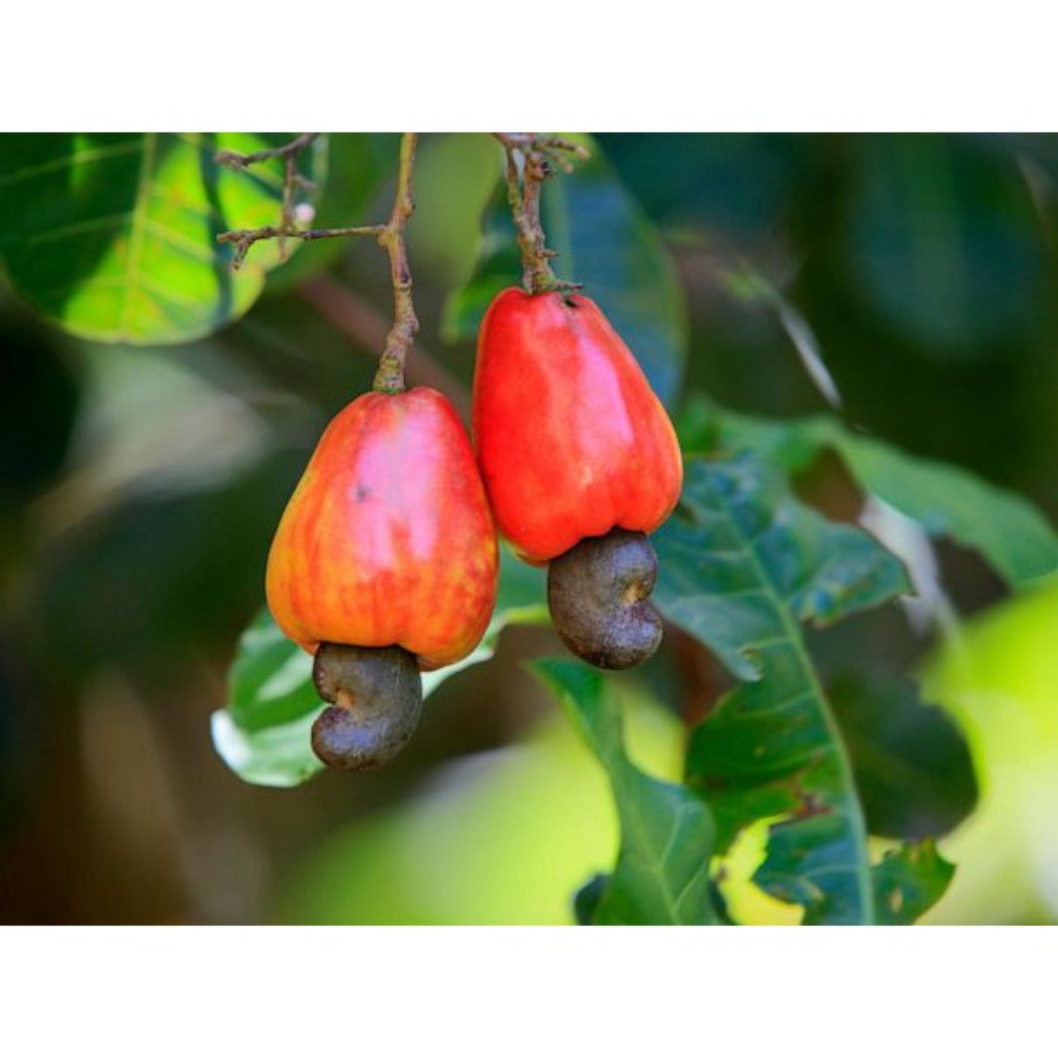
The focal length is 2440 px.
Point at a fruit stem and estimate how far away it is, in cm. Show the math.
Position in the image: (401, 275)
Endpoints: (394, 390), (408, 133)
Apparent size = √((408 − 394)² + (390 − 133)²) = 257 px
True size ≈ 6.0 cm
Distance from the camera = focal length × true size / apparent size = 2440 × 6.0 / 257 = 57.0 cm
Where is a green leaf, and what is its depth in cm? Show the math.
Position in the image: (783, 700)
Endpoints: (738, 456), (815, 919)
Apparent size = √((815 − 738)² + (919 − 456)²) = 469 px
True size ≈ 14.3 cm
Distance from the camera = focal length × true size / apparent size = 2440 × 14.3 / 469 = 74.4 cm
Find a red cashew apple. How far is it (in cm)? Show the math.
Position in the image: (575, 463)
Endpoints: (533, 296), (627, 665)
Apparent size = √((627 − 533)² + (665 − 296)²) = 381 px
True size ≈ 8.7 cm
Distance from the camera = focal length × true size / apparent size = 2440 × 8.7 / 381 = 55.7 cm
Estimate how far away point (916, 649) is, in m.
0.966
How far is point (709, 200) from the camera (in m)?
0.921
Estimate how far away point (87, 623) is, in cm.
97.1
